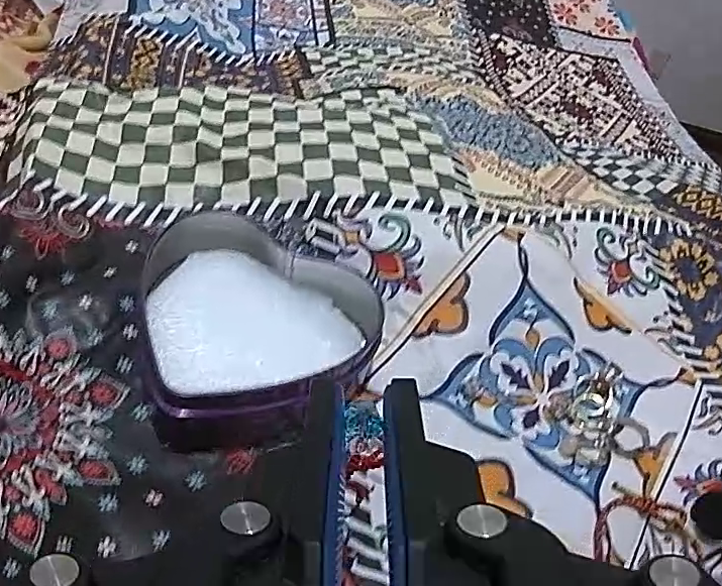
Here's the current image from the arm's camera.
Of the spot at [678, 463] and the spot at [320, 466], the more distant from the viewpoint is the spot at [678, 463].
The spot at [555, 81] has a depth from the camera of 681 mm.
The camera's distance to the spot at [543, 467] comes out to 249 mm.
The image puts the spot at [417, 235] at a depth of 301 mm.
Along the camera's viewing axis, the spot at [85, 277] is 260 mm out.
